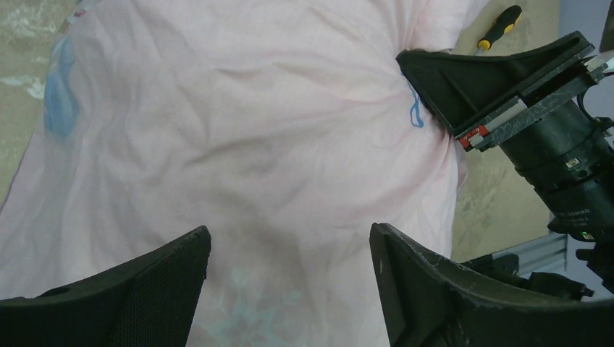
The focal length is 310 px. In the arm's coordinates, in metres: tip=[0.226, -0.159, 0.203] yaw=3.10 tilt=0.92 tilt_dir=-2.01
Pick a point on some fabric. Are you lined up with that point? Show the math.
Fabric: at (237, 122)
Going straight down, the gripper lands at: (257, 212)
Offset right in the image ≈ -0.011 m
Offset up in the image ≈ 0.057 m
Image right, in the arm's axes = (cos(yaw), sin(yaw)) = (cos(3.10), sin(3.10)) = (-0.999, 0.042)
Image up, in the arm's axes = (-sin(yaw), cos(yaw)) = (-0.042, -0.999)
Move = offset right × image right + offset up × image up = -0.011 × (-0.999, 0.042) + 0.057 × (-0.042, -0.999) = (0.009, -0.057) m
Goal = tip + move = (0.226, -0.159) + (0.009, -0.057) = (0.235, -0.216) m
Length of the move = √(0.009² + (-0.057)²) = 0.058 m
Lined up (within 0.02 m)? 0.058 ≥ 0.02, so no
